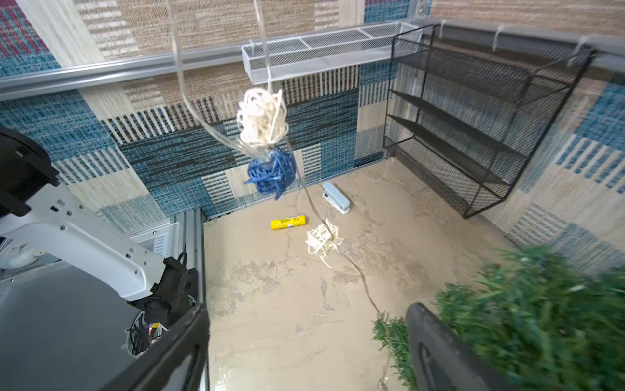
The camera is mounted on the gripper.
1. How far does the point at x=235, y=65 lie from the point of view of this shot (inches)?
21.0 in.
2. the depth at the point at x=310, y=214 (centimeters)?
66.1 cm.
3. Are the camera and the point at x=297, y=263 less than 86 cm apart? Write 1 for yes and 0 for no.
1
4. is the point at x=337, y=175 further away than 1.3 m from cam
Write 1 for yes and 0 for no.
0
